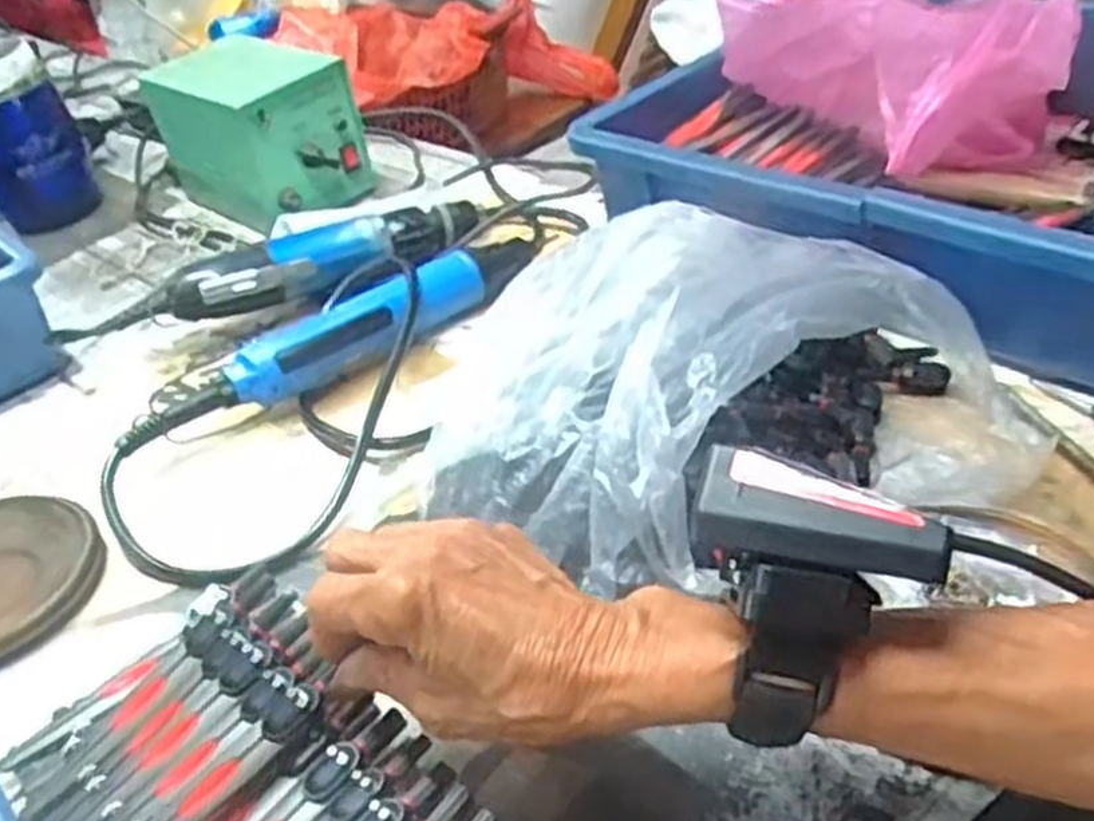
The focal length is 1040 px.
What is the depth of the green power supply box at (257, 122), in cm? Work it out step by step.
Opposite edges: (171, 162), (354, 99)
Physical span across the view ~ 14.6 cm
Span in the image = sqrt((354 - 171)**2 + (162 - 99)**2) = 194 px
Distance = focal length * physical span / span in the image = 1040 * 14.6 / 194 = 78.3 cm
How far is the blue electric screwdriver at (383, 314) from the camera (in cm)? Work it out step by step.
Opposite edges: (230, 390), (534, 255)
Physical span across the view ~ 19.3 cm
Span in the image = sqrt((534 - 230)**2 + (390 - 255)**2) = 333 px
Distance = focal length * physical span / span in the image = 1040 * 19.3 / 333 = 60.3 cm
